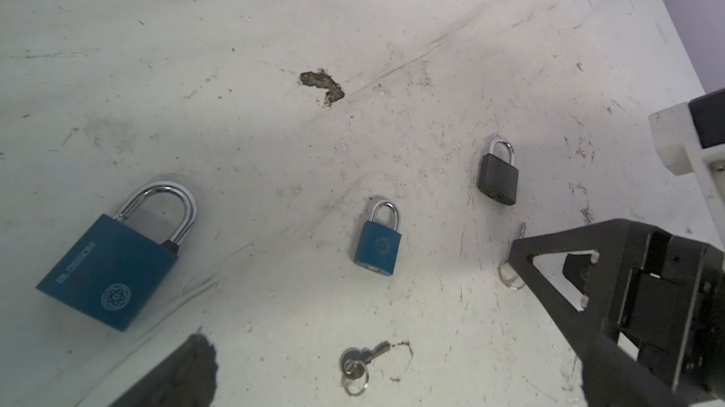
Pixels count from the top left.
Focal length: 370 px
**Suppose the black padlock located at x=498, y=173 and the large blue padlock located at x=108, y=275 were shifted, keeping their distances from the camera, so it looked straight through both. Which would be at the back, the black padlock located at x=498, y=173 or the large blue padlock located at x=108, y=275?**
The black padlock.

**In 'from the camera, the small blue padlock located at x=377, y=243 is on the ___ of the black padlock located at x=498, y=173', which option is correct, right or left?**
Left.

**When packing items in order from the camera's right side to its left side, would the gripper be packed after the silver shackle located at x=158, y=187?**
No.

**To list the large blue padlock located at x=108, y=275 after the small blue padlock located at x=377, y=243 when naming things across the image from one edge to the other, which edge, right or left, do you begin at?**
Right.

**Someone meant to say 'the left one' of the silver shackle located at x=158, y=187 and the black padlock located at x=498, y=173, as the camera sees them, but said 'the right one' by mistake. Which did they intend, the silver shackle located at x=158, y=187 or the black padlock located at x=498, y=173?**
The silver shackle.

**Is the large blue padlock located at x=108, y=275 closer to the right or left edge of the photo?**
Left.

